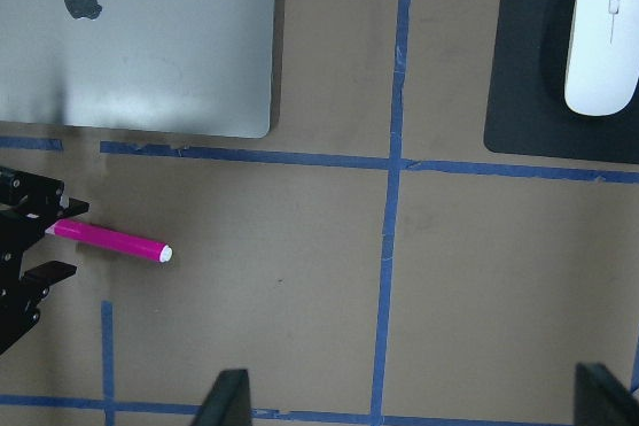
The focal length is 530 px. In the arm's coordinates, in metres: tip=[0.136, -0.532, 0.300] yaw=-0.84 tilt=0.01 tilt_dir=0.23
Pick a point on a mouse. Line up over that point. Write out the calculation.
Mouse: pixel (610, 8)
Going straight down, the gripper lands at: (382, 217)
Gap right in the image ≈ 0.180 m
Gap up in the image ≈ 0.166 m
Image right, in the arm's axes = (cos(yaw), sin(yaw)) = (cos(-0.84), sin(-0.84)) = (0.667, -0.745)
Image up, in the arm's axes = (-sin(yaw), cos(yaw)) = (0.745, 0.667)
Move = gap right × image right + gap up × image up = 0.180 × (0.667, -0.745) + 0.166 × (0.745, 0.667) = (0.244, -0.023) m
New position = tip + move = (0.136, -0.532) + (0.244, -0.023) = (0.380, -0.555) m
Length of the move = √(0.244² + (-0.023)²) = 0.245 m
Lined up before moving (within 0.02 m)? 0.245 ≥ 0.02, so no
